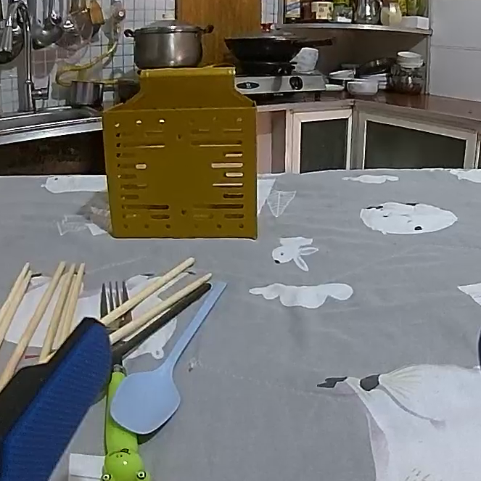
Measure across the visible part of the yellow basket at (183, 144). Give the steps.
Actual size: about 15.1 cm
Edge pixels: (104, 153), (256, 153)
Size in the image = 256 - 104 = 152 px
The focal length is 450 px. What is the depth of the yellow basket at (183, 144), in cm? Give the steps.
Distance from the camera = focal length * actual size / size in the image = 450 * 15.1 / 152 = 44.7 cm
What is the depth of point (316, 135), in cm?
165.9
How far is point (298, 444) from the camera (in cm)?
19.5
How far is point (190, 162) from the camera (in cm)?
42.3
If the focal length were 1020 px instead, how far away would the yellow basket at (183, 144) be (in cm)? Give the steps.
Distance from the camera = focal length * actual size / size in the image = 1020 * 15.1 / 152 = 101.3 cm
